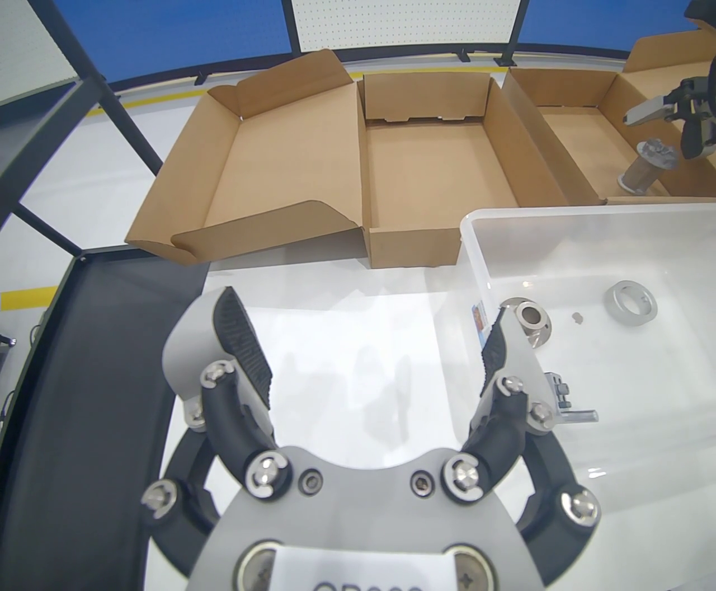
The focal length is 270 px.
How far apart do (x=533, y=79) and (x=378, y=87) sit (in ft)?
0.888

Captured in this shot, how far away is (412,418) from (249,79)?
0.508 m

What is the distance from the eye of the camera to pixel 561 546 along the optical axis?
5.4 cm

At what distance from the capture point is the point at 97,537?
292 millimetres

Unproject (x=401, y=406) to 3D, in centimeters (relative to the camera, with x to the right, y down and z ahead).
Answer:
(4.6, 9.8, 24.2)

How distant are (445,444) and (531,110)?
430mm

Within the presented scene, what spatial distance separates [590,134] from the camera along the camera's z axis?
1.359ft

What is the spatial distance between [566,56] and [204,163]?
197.5cm

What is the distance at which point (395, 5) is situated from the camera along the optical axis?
3.694 ft

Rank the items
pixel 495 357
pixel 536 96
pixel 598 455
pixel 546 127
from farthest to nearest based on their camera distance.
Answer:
pixel 536 96 > pixel 546 127 > pixel 598 455 > pixel 495 357

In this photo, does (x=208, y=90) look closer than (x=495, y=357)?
No

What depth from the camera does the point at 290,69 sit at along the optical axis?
37.4cm

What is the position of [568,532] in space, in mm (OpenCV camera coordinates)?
(51, 55, 56)

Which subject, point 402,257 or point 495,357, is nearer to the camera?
point 495,357

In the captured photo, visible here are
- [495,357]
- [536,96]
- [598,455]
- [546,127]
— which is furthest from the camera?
[536,96]

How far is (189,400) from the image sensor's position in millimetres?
87

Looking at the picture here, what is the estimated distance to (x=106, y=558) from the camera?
280mm

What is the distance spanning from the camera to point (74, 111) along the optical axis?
11.34 inches

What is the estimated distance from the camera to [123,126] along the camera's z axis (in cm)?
35.7

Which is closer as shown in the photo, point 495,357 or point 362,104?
point 495,357

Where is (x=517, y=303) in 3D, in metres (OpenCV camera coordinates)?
(0.170, 0.006, 0.272)

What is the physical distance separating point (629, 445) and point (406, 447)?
0.656 feet

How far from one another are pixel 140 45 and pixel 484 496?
197.7cm
